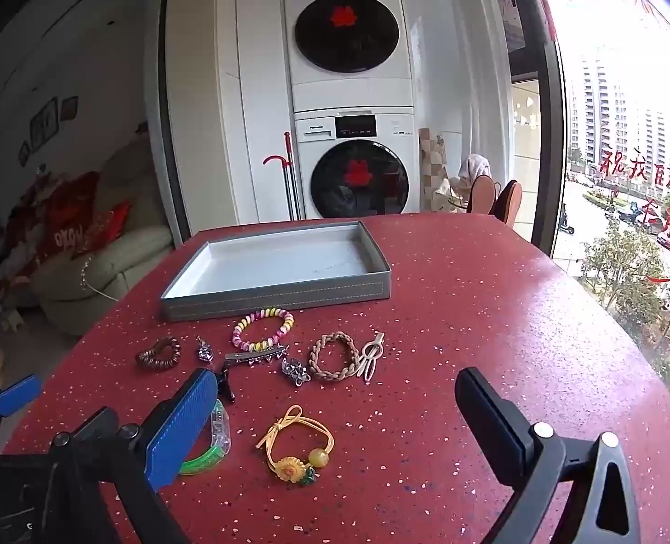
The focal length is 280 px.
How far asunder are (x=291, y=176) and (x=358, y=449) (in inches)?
46.67

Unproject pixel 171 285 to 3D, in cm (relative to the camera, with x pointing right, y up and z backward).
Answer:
(-22.5, -1.5, -34.3)

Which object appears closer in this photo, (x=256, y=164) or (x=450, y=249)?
(x=450, y=249)

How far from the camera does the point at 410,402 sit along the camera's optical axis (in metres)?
0.201

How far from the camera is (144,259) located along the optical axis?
1051mm

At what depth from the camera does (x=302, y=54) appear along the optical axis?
1.084m

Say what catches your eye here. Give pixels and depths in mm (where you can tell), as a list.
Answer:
- beige hairpin (370,358): 245 mm
- empty grey tray (273,296): 320 mm
- pink-and-yellow bead bracelet (287,321)
- yellow sunflower hair tie (291,470)
- green bangle (204,459)
- red speckled table (480,321): 281 mm

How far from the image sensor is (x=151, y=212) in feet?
4.256

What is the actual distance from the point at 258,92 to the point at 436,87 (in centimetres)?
94.4

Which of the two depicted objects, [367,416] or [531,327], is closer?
[367,416]

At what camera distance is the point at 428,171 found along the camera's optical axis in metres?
1.393

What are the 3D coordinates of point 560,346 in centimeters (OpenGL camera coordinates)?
(24.1, -7.5, -22.2)

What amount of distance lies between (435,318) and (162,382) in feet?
0.981

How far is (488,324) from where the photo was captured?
0.902 ft

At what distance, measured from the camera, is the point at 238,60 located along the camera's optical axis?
3.632 feet

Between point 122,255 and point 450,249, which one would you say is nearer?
point 450,249

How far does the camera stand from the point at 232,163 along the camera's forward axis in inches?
44.96

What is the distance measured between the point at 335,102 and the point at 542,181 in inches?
39.51
